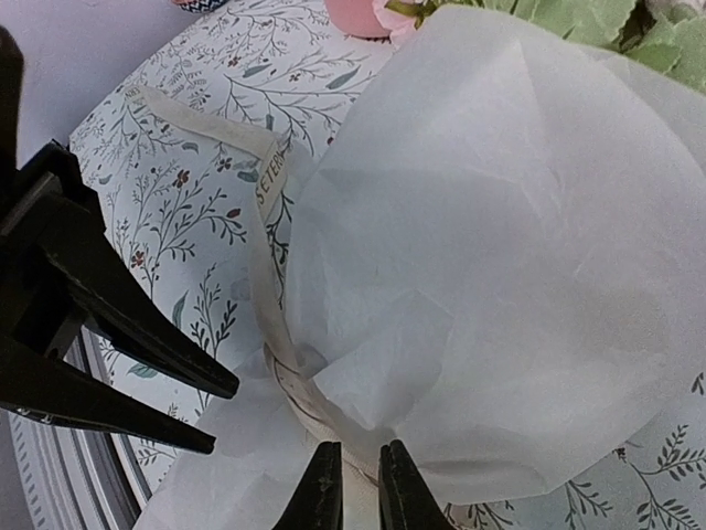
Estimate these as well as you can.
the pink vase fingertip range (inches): 12.6
